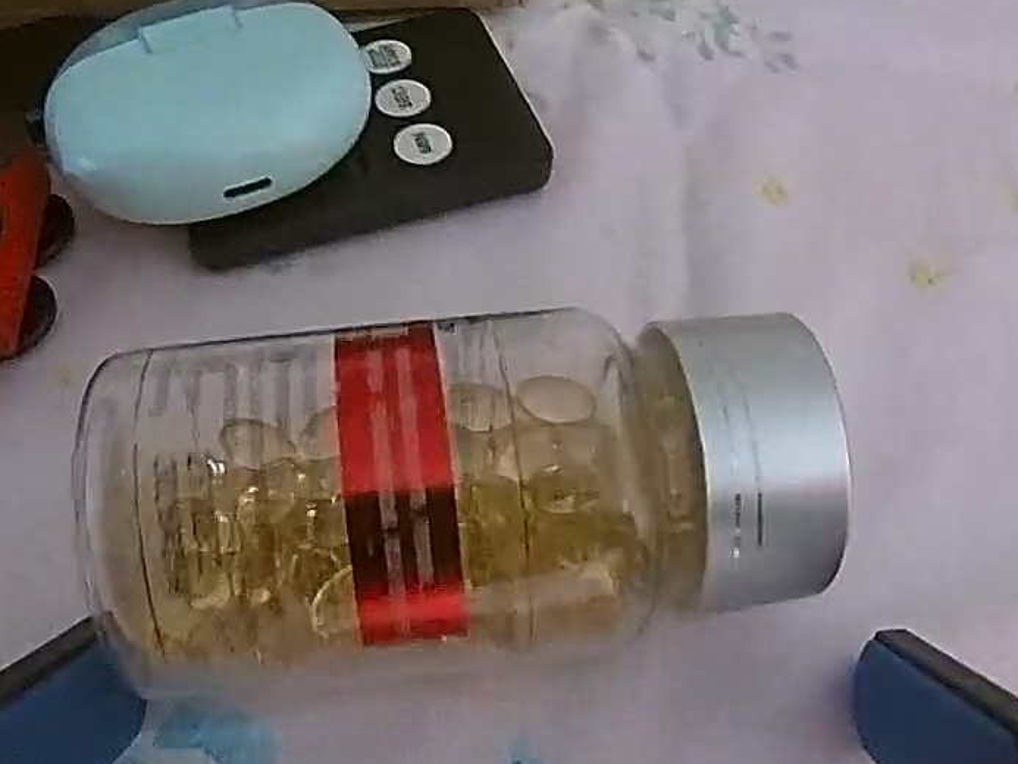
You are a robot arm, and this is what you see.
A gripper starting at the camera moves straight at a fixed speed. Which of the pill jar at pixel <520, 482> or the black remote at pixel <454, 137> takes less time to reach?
the pill jar

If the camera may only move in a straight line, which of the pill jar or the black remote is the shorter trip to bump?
the pill jar

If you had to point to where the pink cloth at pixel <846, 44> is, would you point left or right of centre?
right

